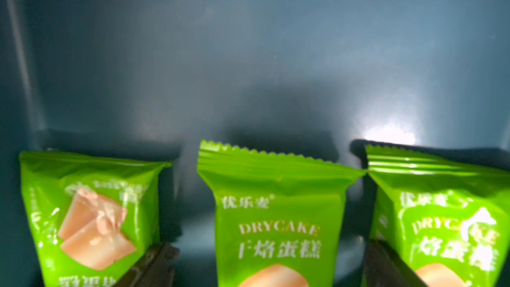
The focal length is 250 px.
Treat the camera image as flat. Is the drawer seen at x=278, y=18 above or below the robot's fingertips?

The drawer seen at x=278, y=18 appears above the robot's fingertips in the camera image.

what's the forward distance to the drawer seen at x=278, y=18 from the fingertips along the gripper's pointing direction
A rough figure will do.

Around 3 centimetres to go.

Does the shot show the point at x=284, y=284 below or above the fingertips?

The point at x=284, y=284 appears below the fingertips in the shot.

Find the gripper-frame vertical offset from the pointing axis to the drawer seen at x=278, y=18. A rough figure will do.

Move 7 centimetres up.

